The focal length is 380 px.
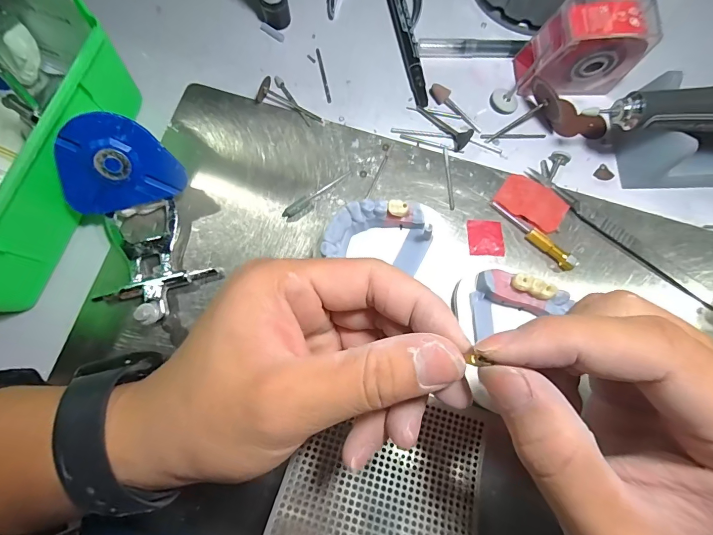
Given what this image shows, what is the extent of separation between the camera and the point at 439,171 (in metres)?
0.248

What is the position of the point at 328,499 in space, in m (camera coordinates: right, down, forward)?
(-0.014, 0.112, 0.182)

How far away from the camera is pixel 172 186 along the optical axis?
223 mm

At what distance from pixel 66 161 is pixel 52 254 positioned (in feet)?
0.202

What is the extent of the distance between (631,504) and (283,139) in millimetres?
248

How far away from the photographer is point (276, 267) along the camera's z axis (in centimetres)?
14.3

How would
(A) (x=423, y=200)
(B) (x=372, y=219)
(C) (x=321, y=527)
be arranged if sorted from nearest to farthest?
(C) (x=321, y=527), (B) (x=372, y=219), (A) (x=423, y=200)

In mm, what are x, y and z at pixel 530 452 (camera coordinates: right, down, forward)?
(52, 55, 112)

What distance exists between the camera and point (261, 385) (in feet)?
0.403

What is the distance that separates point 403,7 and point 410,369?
256 mm

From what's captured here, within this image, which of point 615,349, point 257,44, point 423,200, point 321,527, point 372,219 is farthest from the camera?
point 257,44

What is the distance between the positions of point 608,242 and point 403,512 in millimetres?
200

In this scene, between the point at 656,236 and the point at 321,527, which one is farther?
the point at 656,236

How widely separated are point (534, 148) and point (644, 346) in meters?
0.188

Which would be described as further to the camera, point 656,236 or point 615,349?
point 656,236

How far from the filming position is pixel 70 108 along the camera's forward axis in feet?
0.639

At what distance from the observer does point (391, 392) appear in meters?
0.125

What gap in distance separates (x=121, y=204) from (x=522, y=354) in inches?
8.87

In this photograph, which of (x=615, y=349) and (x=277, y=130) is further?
(x=277, y=130)

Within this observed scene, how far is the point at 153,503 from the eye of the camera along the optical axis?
15.6 cm

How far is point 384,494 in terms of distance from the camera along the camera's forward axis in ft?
0.617

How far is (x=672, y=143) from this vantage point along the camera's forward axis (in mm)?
218

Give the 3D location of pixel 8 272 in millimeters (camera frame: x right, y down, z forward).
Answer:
(-186, 3, 201)
